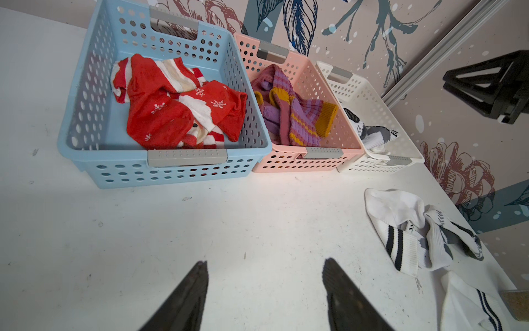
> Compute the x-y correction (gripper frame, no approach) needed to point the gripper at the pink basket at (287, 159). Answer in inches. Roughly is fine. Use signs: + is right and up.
(2, -2)
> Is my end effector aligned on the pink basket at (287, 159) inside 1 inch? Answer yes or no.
No.
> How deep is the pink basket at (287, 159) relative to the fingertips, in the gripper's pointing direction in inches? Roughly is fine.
8
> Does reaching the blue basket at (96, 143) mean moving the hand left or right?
left
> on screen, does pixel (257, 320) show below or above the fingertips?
Below.
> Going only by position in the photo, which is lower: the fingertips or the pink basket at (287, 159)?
The fingertips.
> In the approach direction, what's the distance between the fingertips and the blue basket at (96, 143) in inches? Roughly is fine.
6
